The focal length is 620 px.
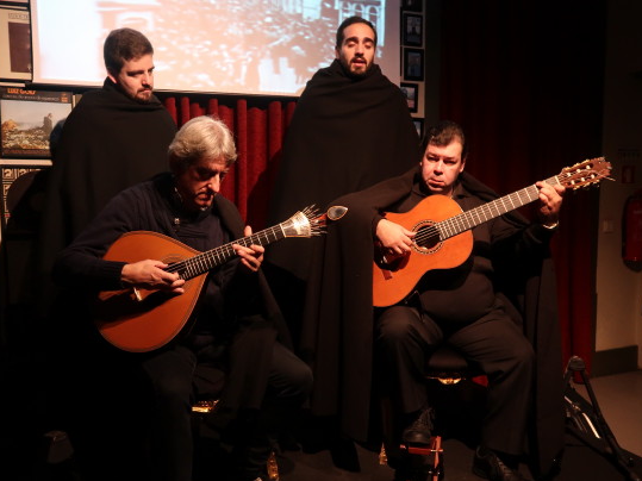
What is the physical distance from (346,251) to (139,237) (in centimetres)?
84

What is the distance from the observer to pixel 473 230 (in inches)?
108

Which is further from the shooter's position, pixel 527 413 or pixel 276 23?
pixel 276 23

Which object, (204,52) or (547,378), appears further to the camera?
(204,52)

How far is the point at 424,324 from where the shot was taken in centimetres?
258

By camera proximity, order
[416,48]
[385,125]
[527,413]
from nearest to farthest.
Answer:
1. [527,413]
2. [385,125]
3. [416,48]

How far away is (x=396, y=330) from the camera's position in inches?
96.6

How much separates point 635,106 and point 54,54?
355cm

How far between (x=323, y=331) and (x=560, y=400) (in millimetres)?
1024

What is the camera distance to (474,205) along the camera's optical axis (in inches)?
109

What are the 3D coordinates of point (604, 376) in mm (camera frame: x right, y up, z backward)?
(1904, -917, -4142)

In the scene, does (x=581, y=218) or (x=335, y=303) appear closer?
(x=335, y=303)

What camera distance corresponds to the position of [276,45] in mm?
3257

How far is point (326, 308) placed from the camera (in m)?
2.61

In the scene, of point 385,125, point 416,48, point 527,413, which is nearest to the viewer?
point 527,413

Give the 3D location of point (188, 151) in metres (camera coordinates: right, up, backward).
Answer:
(-0.47, 0.32, -2.21)

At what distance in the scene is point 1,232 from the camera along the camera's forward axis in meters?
2.87

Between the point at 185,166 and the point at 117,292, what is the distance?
0.51 metres

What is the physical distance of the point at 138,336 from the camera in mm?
2138

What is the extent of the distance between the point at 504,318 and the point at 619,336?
207 centimetres

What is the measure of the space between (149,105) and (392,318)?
53.9 inches

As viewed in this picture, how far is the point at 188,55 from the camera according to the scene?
122 inches

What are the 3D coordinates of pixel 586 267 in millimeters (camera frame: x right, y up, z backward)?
(1728, -175, -4031)
